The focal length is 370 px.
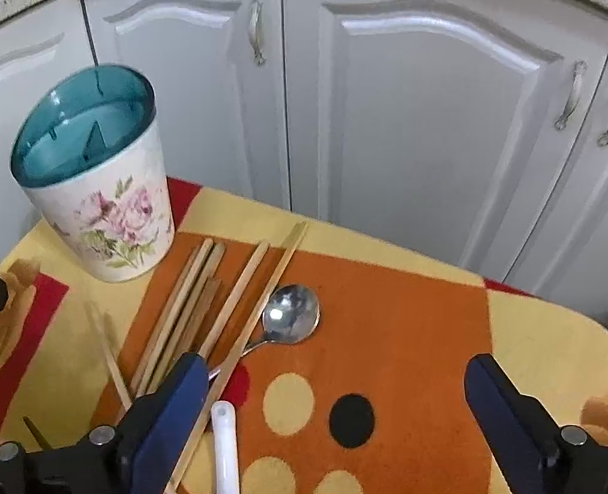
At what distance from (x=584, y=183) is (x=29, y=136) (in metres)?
0.67

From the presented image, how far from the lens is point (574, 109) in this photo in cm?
37.2

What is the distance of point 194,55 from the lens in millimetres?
557

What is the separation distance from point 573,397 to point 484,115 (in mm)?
389

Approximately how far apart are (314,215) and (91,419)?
584 millimetres

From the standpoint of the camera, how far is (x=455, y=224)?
0.60 m

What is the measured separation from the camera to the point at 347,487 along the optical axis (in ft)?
0.57

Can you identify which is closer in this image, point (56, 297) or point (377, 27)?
point (56, 297)

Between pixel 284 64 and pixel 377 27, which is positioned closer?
pixel 377 27

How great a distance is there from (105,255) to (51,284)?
0.09 meters

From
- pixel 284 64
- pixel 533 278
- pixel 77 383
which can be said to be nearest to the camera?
pixel 77 383

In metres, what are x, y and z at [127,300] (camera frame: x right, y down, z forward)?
(-0.141, 0.041, 0.269)

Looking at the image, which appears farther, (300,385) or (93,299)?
(93,299)

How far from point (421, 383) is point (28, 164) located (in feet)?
1.06

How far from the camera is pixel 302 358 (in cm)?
23.3

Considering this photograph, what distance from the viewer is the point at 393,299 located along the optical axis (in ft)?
0.86

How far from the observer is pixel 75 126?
0.26 m

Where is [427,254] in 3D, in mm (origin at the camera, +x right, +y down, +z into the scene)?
(237, 14, 684)

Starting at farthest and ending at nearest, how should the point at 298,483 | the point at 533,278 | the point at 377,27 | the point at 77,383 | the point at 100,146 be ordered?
the point at 533,278 > the point at 377,27 > the point at 100,146 > the point at 77,383 > the point at 298,483

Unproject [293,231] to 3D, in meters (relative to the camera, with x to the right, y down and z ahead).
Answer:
(-0.009, -0.012, 0.309)

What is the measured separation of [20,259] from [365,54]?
49.4cm

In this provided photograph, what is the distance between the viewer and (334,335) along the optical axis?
0.24 metres

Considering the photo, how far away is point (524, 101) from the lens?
0.40 meters
